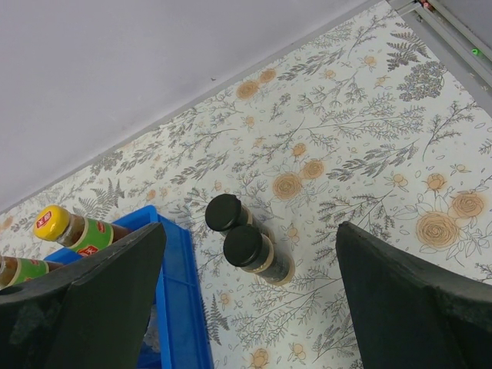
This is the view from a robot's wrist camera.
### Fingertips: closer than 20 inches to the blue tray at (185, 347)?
yep

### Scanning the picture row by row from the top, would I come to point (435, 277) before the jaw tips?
nope

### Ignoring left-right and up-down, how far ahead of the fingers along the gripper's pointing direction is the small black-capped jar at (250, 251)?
2.7 inches

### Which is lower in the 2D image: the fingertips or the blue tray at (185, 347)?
the blue tray at (185, 347)

